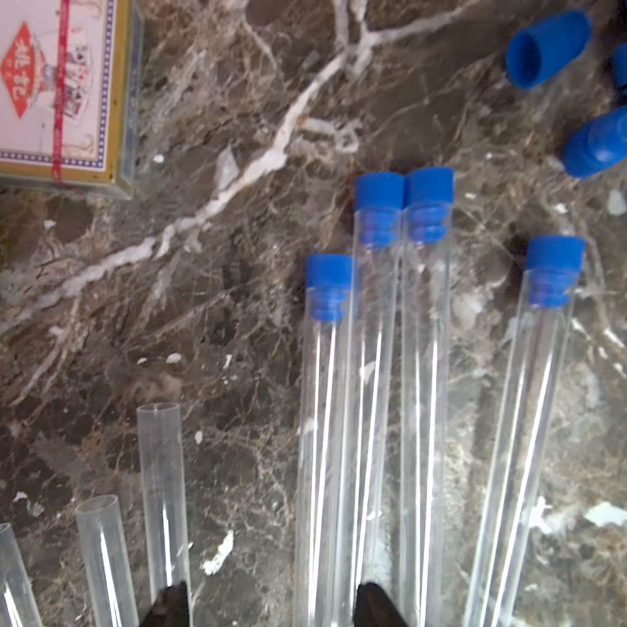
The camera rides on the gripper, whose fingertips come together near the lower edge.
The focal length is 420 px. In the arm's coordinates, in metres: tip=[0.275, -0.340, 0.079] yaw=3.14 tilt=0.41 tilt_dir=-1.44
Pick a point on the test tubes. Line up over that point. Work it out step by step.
Test tubes: pixel (427, 423)
Going straight down, the gripper lands at: (276, 496)
Offset right in the image ≈ 0.055 m
Offset up in the image ≈ 0.027 m
Image right, in the arm's axes = (cos(yaw), sin(yaw)) = (cos(3.14), sin(3.14)) = (-1.000, 0.002)
Image up, in the arm's axes = (-sin(yaw), cos(yaw)) = (-0.002, -1.000)
Move = offset right × image right + offset up × image up = 0.055 × (-1.000, 0.002) + 0.027 × (-0.002, -1.000) = (-0.055, -0.027) m
New position = tip + move = (0.275, -0.340) + (-0.055, -0.027) = (0.220, -0.367) m
Distance to move = √((-0.055)² + (-0.027)²) = 0.061 m
Lined up before the move (within 0.02 m)? 0.061 ≥ 0.02, so no
